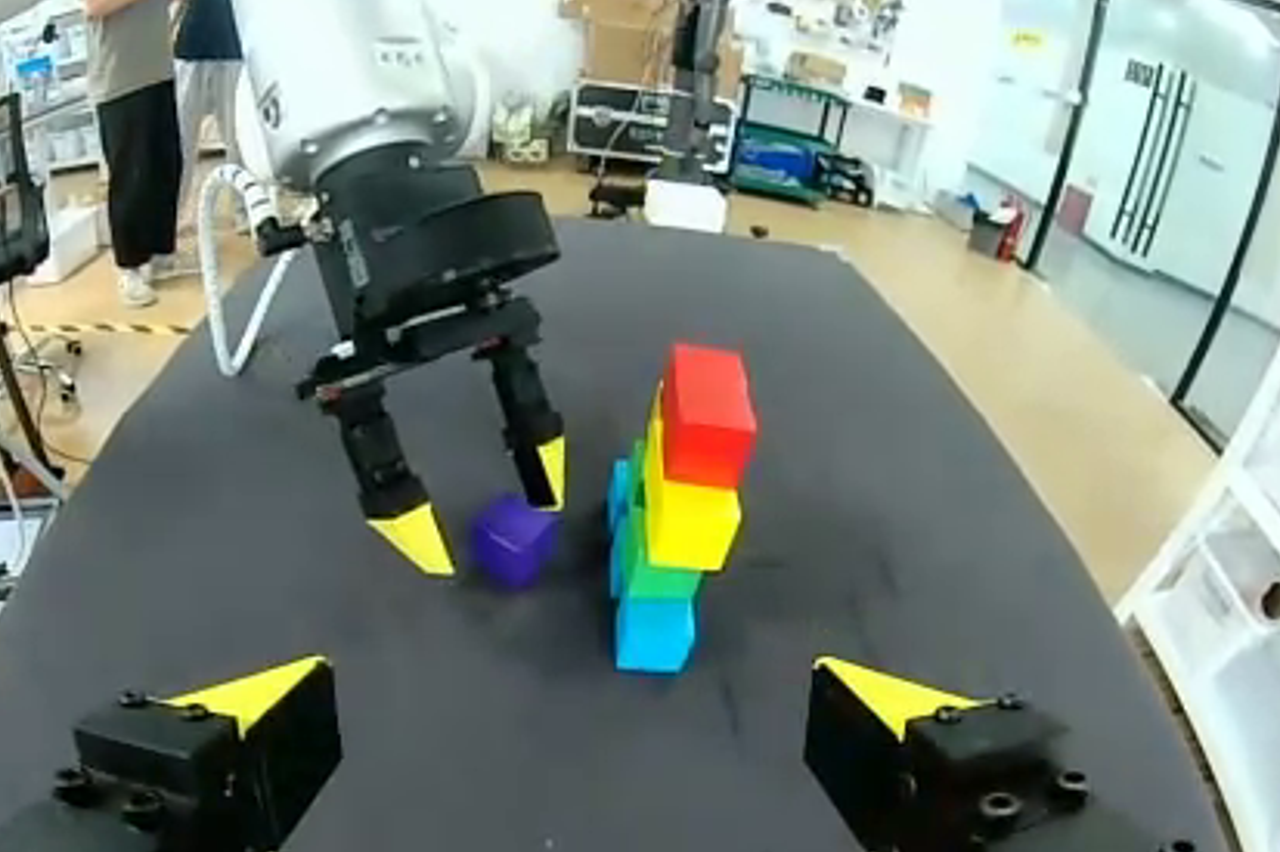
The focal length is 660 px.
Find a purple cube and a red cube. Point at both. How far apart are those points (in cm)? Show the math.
Purple cube: pixel (509, 531), depth ≈ 30.6 cm
Red cube: pixel (705, 407), depth ≈ 24.8 cm
Difference in the image plane ≈ 9.9 cm
Depth difference = 30.6 − 24.8 = 5.8 cm
Straight-line distance = √(difference in the image plane² + depth difference²) = √(9.9² + 5.8²) = 11.5 cm
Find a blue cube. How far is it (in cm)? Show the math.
Location: (655, 630)
Opposite edges: (614, 634), (692, 639)
Size in pixels = √((692 − 614)² + (639 − 634)²) = 78 px
True size ≈ 3.4 cm
Distance = focal length × true size ÷ size in pixels = 660 × 3.4 ÷ 78 = 28.8 cm
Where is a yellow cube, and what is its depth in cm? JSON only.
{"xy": [689, 522], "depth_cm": 24.8}
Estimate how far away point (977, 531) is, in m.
0.388
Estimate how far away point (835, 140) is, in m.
4.027
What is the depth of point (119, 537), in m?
0.295
